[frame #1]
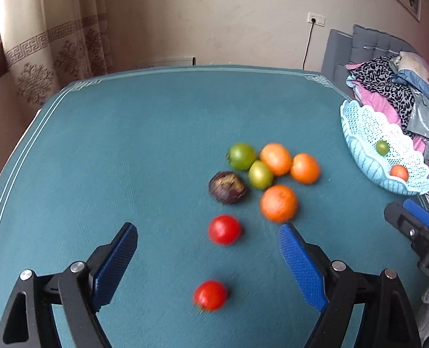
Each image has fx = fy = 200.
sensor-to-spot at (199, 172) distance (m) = 0.247
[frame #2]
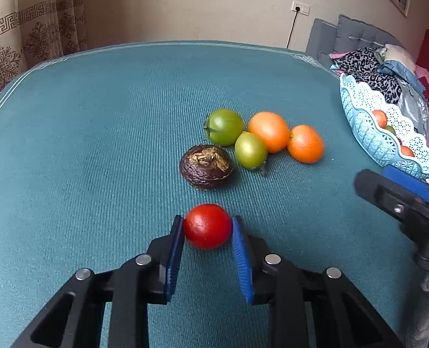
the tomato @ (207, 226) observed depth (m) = 0.114
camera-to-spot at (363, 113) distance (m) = 0.175
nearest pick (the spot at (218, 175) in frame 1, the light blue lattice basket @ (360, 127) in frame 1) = spot at (218, 175) in frame 1
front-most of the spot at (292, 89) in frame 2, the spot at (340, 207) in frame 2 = spot at (340, 207) in frame 2
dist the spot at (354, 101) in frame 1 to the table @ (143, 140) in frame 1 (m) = 0.383
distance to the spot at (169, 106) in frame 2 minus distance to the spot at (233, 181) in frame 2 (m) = 0.050
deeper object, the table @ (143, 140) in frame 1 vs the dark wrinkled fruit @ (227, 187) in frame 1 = table
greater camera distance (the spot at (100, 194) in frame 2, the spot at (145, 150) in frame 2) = spot at (145, 150) in frame 2
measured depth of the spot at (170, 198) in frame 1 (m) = 0.219
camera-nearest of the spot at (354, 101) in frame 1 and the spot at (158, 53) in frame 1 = spot at (354, 101) in frame 1
